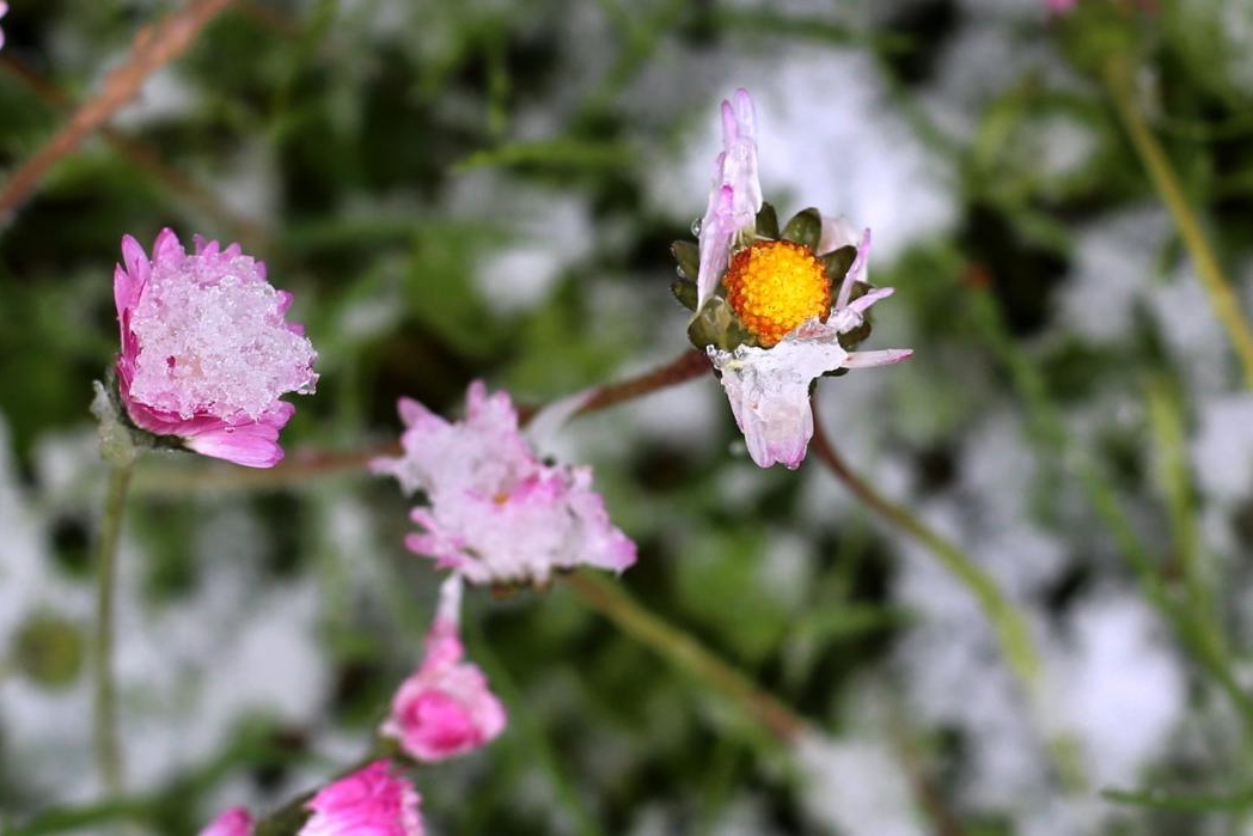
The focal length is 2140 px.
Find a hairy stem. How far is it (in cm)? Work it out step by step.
Pixel: (105, 630)
Endpoints: (105, 791), (115, 463)
Span in pixels = √((115 - 105)² + (791 - 463)²) = 328 px
Real span ≈ 2.2 cm
Distance = focal length × real span / span in pixels = 2140 × 2.2 / 328 = 14.4 cm
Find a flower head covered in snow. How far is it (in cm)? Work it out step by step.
Pixel: (774, 299)
Endpoints: (738, 91), (798, 465)
Span in pixels = √((798 - 738)² + (465 - 91)²) = 379 px
Real span ≈ 2.1 cm
Distance = focal length × real span / span in pixels = 2140 × 2.1 / 379 = 11.9 cm
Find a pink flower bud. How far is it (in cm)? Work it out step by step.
Pixel: (444, 695)
Endpoints: (438, 760), (454, 575)
Span in pixels = √((454 - 438)² + (760 - 575)²) = 186 px
Real span ≈ 1.2 cm
Distance = focal length × real span / span in pixels = 2140 × 1.2 / 186 = 13.8 cm
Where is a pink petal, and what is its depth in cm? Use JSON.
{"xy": [244, 441], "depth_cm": 11.7}
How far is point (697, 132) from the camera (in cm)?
17.7
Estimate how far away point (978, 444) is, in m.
0.191
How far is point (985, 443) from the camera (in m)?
0.190
